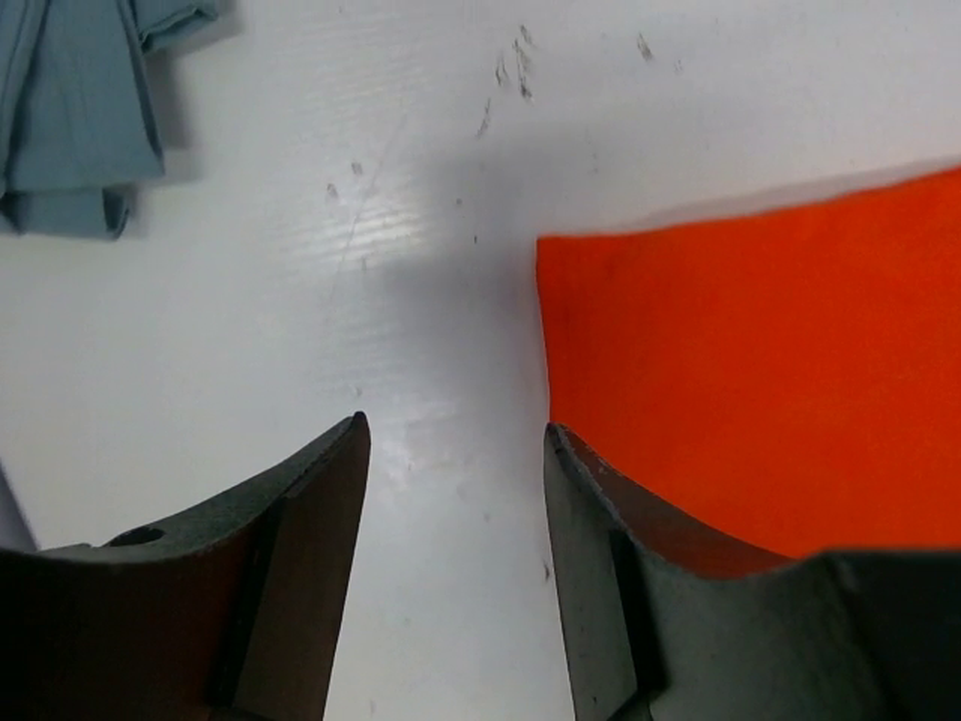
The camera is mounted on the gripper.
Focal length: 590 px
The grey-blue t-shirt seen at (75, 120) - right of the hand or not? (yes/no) no
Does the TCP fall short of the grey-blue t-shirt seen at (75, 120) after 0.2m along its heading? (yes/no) no
